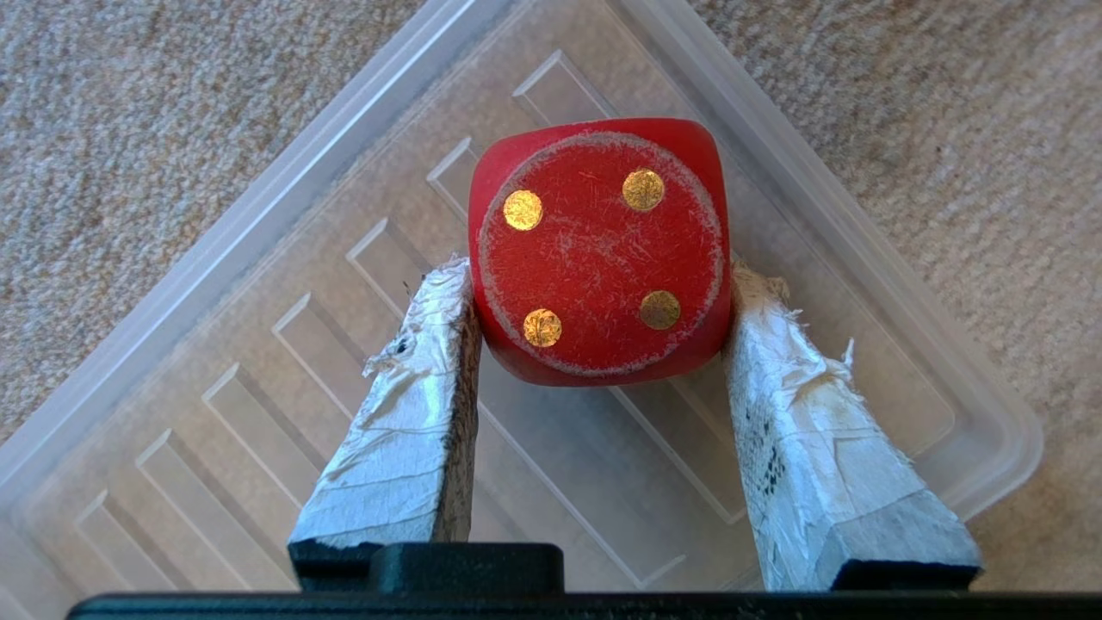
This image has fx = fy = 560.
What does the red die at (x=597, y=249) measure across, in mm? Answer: about 53 mm
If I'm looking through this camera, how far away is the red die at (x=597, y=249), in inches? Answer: about 4.4 in
